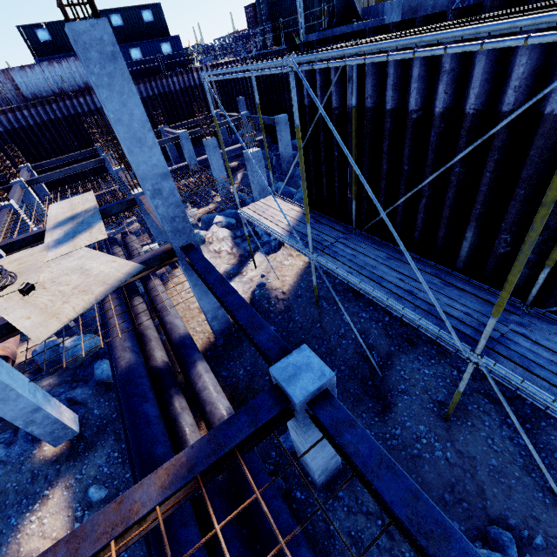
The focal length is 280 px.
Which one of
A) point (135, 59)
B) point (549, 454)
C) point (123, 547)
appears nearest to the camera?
point (123, 547)

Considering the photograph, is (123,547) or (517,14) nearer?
(517,14)

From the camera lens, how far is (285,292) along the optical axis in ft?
30.0

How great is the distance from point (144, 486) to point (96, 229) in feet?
25.8

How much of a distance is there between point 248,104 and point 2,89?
73.8 feet

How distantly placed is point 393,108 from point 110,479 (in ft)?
36.2

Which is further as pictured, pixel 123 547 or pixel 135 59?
pixel 135 59

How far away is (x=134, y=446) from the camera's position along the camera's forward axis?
5359 mm

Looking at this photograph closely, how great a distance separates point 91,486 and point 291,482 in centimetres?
531

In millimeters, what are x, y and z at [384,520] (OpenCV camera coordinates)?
(1864, 4273, 4910)

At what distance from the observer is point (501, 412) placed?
5.63 metres

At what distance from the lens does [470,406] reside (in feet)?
19.1

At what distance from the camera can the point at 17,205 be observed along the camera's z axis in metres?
12.8

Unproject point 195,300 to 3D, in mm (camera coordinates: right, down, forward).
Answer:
(-3190, 852, 10688)

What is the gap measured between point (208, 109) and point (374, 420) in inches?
1224

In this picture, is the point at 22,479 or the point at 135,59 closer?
the point at 22,479

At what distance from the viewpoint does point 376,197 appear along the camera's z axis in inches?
266

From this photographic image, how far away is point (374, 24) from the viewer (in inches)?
229

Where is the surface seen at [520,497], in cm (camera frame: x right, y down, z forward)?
(405, 367, 467)

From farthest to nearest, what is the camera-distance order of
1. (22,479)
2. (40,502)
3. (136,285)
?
(22,479) → (136,285) → (40,502)

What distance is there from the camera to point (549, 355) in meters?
4.11

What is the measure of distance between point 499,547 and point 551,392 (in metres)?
2.75

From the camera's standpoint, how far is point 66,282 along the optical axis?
6422 mm
